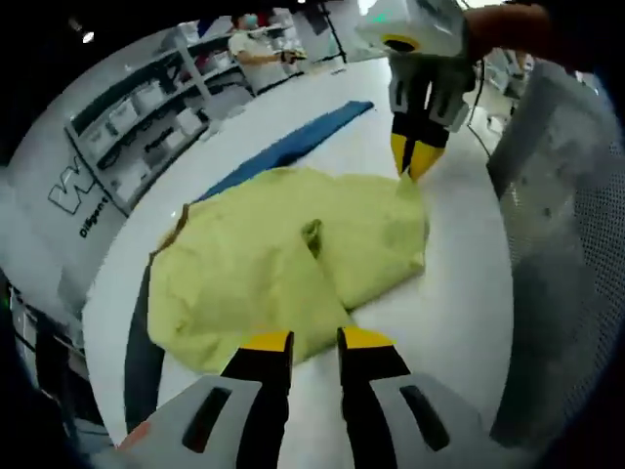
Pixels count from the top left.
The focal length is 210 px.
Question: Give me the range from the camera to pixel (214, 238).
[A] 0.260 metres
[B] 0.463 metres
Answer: A

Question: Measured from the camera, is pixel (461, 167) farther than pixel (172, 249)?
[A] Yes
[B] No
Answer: B

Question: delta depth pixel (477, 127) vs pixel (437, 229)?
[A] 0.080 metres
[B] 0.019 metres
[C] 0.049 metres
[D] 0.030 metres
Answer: A

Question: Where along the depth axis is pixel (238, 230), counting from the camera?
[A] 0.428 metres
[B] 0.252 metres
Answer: B

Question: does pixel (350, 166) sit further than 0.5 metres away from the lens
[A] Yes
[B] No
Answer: B

